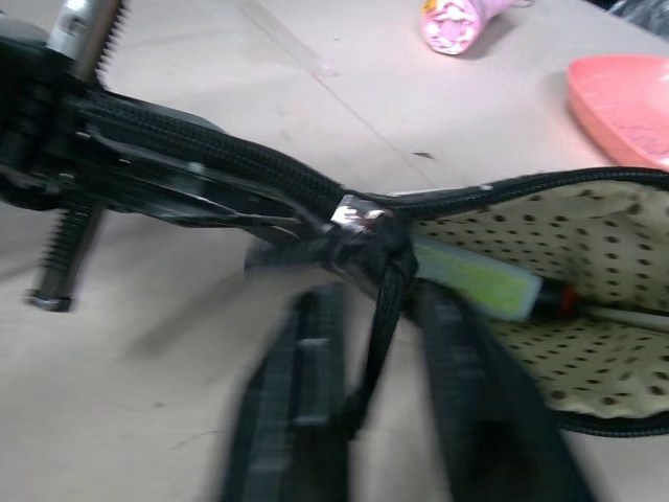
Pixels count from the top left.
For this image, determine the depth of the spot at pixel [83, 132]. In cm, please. The spot at pixel [83, 132] sits about 11.2cm away.
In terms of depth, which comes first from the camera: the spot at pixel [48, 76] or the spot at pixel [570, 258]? The spot at pixel [48, 76] is the nearer one.
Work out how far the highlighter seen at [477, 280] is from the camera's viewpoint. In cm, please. The highlighter seen at [477, 280] sits about 15.1cm away.
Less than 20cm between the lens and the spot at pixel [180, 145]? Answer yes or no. Yes
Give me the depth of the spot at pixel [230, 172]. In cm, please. Maybe 10.0cm.
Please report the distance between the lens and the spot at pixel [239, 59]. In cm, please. About 34.4cm.
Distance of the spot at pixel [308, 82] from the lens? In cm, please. About 33.5cm.
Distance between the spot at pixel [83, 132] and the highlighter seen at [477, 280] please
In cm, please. Straight line: 13.5cm.
